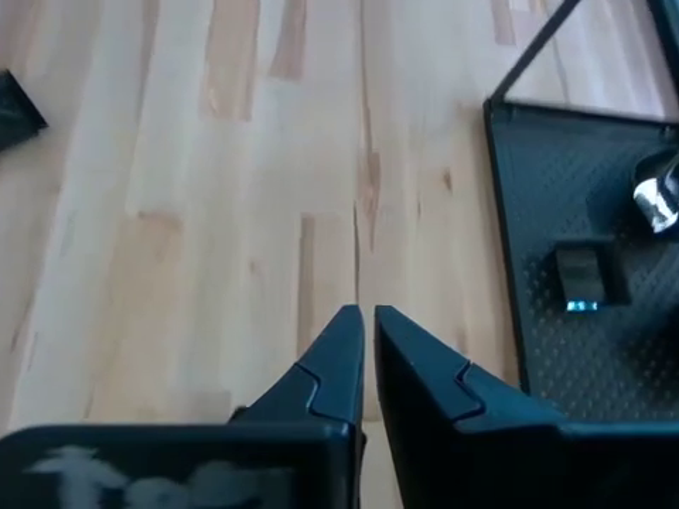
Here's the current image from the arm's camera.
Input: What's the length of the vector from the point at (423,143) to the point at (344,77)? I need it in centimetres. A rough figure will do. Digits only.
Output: 9
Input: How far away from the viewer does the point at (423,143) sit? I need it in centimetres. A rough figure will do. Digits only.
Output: 41
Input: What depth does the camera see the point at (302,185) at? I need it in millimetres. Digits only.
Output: 373
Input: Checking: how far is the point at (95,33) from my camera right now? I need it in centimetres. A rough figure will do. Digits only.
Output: 38
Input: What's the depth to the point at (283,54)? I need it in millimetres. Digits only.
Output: 413
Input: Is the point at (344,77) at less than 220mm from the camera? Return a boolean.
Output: false
